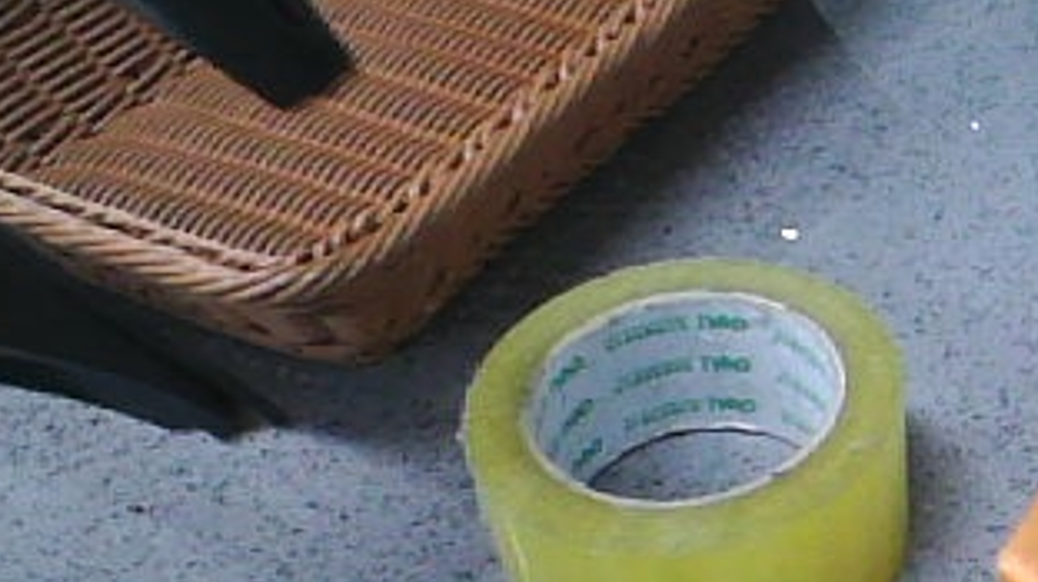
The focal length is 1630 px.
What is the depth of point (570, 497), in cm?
38.4
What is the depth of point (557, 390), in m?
0.429
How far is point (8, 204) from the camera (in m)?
0.468
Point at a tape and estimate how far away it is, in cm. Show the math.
Position in the image: (730, 580)
Edge pixels: (475, 477), (904, 464)
Span in the image = √((904 − 475)² + (477 − 464)²) = 429 px
Physical span ≈ 10.4 cm
Depth = focal length × physical span / span in the image = 1630 × 10.4 / 429 = 39.5 cm
